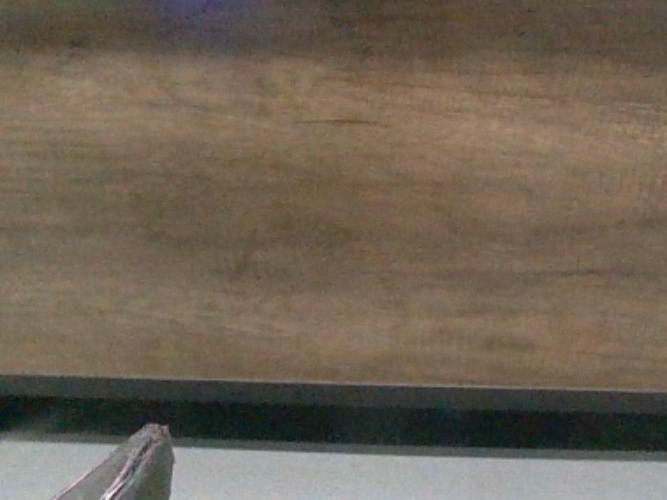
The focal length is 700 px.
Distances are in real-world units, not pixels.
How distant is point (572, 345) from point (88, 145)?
1.646 ft

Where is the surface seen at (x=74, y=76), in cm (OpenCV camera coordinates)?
(-21.7, -14.5, 62.1)

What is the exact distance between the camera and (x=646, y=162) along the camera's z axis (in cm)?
60.0

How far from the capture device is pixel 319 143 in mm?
625

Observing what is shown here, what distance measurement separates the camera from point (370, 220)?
0.655m

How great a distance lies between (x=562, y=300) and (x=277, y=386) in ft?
1.036

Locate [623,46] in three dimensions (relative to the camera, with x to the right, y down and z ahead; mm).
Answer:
(234, -164, 557)

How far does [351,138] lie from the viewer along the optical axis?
618 mm

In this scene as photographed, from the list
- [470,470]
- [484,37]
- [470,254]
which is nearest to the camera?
[484,37]

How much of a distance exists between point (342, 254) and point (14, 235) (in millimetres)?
317

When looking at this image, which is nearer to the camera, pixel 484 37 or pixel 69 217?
pixel 484 37

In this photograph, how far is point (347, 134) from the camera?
0.617 meters

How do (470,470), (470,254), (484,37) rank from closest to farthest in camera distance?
(484,37) < (470,254) < (470,470)

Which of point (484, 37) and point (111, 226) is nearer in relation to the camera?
point (484, 37)

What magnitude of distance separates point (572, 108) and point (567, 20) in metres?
0.072

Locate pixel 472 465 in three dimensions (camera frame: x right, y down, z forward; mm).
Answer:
(158, 246, 775)

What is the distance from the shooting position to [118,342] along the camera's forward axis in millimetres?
755

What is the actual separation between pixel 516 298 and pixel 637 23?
0.269 meters

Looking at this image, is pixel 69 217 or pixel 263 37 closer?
pixel 263 37

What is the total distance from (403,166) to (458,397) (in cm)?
27.0

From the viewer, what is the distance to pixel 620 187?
0.613 metres

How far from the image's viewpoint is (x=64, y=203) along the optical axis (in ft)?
2.232

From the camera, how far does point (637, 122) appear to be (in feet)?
1.917
